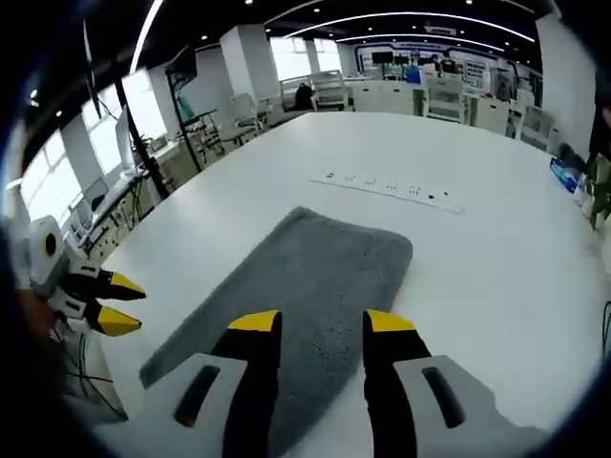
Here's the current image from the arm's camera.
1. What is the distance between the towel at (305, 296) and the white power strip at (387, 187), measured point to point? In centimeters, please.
That's roughly 24.5 centimeters.
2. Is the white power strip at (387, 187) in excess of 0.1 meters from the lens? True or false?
True
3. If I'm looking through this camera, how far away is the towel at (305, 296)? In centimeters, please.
Close to 20.5 centimeters.
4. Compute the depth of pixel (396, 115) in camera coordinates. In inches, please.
Pixel (396, 115) sits about 28.3 inches away.
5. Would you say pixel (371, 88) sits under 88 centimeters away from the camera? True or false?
False
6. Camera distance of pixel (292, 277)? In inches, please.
Pixel (292, 277) sits about 8.9 inches away.
